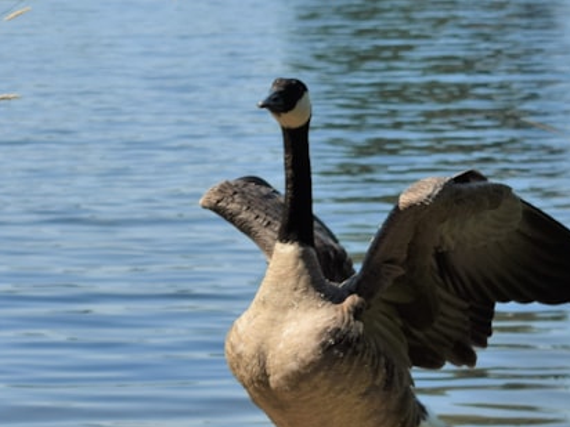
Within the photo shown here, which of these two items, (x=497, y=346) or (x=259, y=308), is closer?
(x=259, y=308)

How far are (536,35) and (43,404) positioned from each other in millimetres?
26106

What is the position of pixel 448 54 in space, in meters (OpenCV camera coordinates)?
(3.16, -3.07, 33.17)

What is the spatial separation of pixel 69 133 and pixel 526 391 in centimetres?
1387

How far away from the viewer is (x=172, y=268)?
1509 cm

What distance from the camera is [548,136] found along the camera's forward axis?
875 inches

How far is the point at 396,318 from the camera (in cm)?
654

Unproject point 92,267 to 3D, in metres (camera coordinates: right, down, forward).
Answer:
(-1.69, 0.48, 15.24)

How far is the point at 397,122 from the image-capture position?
24.1 m

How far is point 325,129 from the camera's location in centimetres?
2388

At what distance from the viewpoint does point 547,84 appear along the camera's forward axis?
2763 centimetres

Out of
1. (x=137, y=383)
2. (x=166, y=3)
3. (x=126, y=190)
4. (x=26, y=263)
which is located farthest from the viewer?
(x=166, y=3)

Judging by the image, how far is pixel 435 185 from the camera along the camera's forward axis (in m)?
5.95

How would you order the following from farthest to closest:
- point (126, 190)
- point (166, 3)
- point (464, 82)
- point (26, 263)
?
point (166, 3) → point (464, 82) → point (126, 190) → point (26, 263)

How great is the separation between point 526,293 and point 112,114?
1967cm

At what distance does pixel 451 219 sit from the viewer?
6.23 metres

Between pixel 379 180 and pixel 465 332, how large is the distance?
1225cm

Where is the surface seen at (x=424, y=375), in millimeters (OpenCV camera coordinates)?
(945, 1102, 11650)

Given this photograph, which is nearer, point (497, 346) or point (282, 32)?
point (497, 346)

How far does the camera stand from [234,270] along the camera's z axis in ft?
49.2

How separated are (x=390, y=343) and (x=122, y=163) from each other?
1500 centimetres

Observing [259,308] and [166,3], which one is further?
[166,3]

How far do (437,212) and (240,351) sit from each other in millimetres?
852
